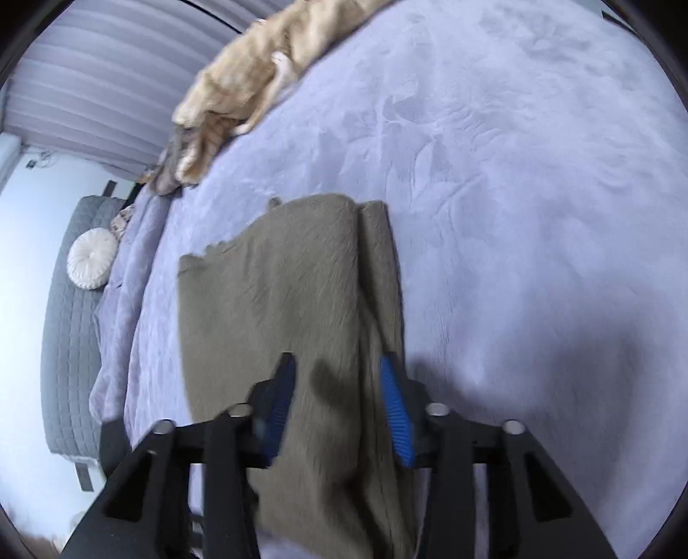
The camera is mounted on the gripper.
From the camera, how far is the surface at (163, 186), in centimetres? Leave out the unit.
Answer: 49.6
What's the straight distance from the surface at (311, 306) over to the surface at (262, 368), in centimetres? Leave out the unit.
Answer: 6.0
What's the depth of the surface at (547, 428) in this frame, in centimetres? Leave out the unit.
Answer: 7.4
